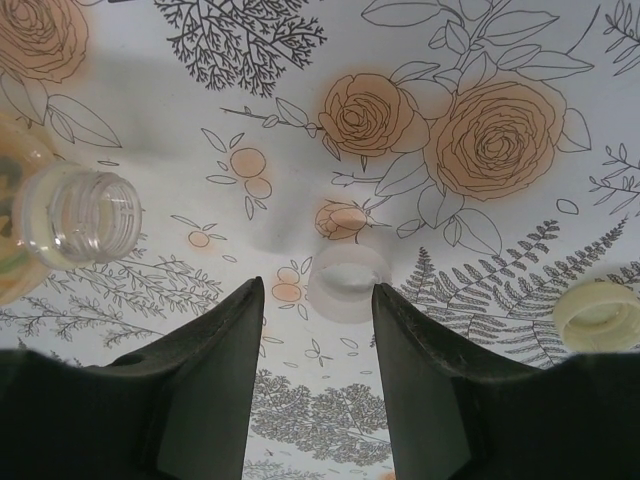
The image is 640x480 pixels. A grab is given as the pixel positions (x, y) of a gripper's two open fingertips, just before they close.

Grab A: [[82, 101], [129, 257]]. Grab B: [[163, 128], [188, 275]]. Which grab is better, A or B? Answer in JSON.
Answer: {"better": "A", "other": "slips"}

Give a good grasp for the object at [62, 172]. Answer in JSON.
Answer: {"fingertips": [[33, 124], [173, 249]]}

